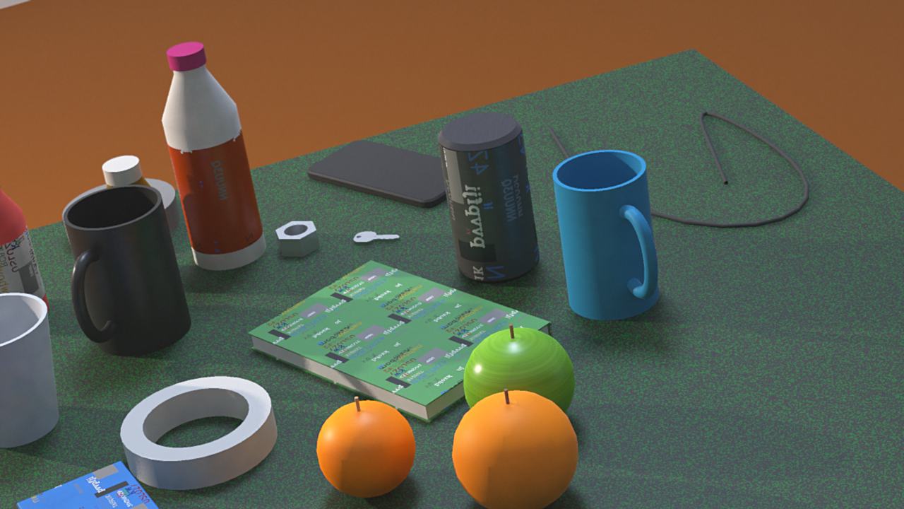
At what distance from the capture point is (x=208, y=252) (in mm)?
1559

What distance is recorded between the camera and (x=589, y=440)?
4.137ft

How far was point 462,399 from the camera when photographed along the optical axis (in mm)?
1329

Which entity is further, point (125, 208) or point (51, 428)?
point (125, 208)

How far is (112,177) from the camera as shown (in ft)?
4.962

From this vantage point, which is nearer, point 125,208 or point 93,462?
point 93,462

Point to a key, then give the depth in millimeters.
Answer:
(373, 238), 1567 millimeters

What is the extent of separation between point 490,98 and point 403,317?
8.022 ft

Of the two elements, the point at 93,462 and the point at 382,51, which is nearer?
the point at 93,462

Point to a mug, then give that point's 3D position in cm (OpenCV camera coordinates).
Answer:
[607, 234], at (11.3, -1.5, 136.5)

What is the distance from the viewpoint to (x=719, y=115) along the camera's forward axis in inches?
66.43

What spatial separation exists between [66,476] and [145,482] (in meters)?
0.064

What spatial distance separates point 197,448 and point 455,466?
20.0cm

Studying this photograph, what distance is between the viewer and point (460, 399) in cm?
132.8

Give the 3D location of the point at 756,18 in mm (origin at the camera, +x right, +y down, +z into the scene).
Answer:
(654, -508, 4016)

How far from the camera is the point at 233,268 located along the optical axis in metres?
1.563

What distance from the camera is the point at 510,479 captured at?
115.6cm

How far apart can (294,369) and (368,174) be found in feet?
1.034

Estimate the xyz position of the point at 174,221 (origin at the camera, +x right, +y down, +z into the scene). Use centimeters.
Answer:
(-24.5, -2.9, 164.5)
